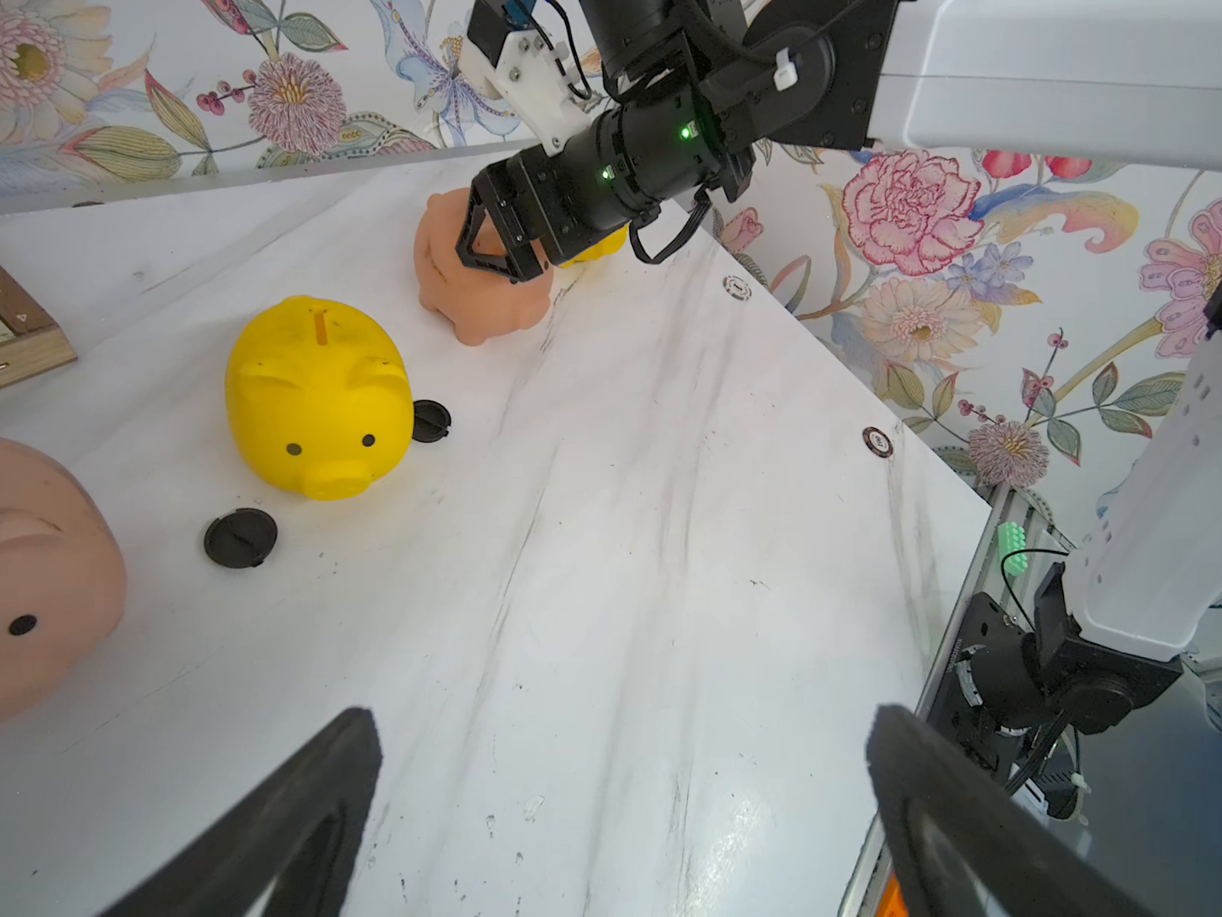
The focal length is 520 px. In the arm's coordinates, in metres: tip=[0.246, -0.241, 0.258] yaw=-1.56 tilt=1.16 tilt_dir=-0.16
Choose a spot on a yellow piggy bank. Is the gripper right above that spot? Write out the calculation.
Yellow piggy bank: at (320, 403)
Spot straight below the gripper: (467, 827)
Error right in the picture ≈ -0.119 m
Error up in the picture ≈ 0.168 m
Picture right, in the arm's axes = (cos(yaw), sin(yaw)) = (cos(-1.56), sin(-1.56)) = (0.011, -1.000)
Picture up, in the arm's axes = (-sin(yaw), cos(yaw)) = (1.000, 0.011)
Move = error right × picture right + error up × picture up = -0.119 × (0.011, -1.000) + 0.168 × (1.000, 0.011) = (0.167, 0.121) m
New position = tip + move = (0.246, -0.241) + (0.167, 0.121) = (0.413, -0.120) m
Distance to move = √(0.167² + 0.121²) = 0.206 m
Lined up (within 0.02 m)? 0.206 ≥ 0.02, so no
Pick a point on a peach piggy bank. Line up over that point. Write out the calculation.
Peach piggy bank: at (493, 307)
Spot straight below the gripper: (467, 827)
Error right in the picture ≈ -0.046 m, after correcting for the viewing angle (in raw pixels, the point is right of the landing spot)
Error up in the picture ≈ 0.317 m
Picture right, in the arm's axes = (cos(yaw), sin(yaw)) = (cos(-1.56), sin(-1.56)) = (0.011, -1.000)
Picture up, in the arm's axes = (-sin(yaw), cos(yaw)) = (1.000, 0.011)
Move = error right × picture right + error up × picture up = -0.046 × (0.011, -1.000) + 0.317 × (1.000, 0.011) = (0.316, 0.049) m
New position = tip + move = (0.246, -0.241) + (0.316, 0.049) = (0.562, -0.192) m
Distance to move = √(0.316² + 0.049²) = 0.320 m
Lined up already (within 0.02 m)? 0.320 ≥ 0.02, so no
